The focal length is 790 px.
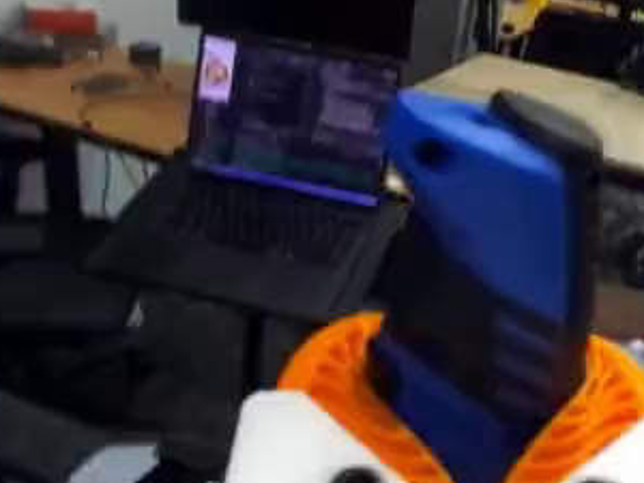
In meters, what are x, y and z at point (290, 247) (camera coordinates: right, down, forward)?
(-0.040, 0.009, 1.093)

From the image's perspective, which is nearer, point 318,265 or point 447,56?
point 318,265

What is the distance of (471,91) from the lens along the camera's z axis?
2415mm

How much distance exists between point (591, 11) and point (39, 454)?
12.827ft

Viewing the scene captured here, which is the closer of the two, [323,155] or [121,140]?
[323,155]

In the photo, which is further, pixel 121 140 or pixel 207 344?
pixel 207 344

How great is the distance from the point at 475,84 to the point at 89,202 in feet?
4.274

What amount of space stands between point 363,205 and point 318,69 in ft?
0.661

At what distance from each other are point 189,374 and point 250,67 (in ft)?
4.042

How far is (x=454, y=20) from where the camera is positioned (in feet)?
9.566

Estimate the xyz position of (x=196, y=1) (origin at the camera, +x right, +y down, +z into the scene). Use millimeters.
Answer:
(-294, -581, 2003)

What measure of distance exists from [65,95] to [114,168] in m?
0.775

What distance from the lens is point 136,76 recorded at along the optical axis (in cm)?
217.4

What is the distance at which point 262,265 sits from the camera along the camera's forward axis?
107.1 cm

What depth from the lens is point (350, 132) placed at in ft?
3.742

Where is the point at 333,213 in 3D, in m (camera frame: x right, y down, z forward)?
(0.019, -0.040, 1.137)

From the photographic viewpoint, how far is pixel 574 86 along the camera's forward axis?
8.425 ft

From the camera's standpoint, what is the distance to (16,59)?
2.139m

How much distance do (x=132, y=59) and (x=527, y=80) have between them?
4.064ft

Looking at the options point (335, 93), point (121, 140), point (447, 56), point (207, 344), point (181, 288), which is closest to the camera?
point (181, 288)

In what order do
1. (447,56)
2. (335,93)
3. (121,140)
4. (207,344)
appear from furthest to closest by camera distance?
(447,56) → (207,344) → (121,140) → (335,93)

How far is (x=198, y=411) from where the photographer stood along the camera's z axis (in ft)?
6.808

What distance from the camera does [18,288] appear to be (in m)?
1.661
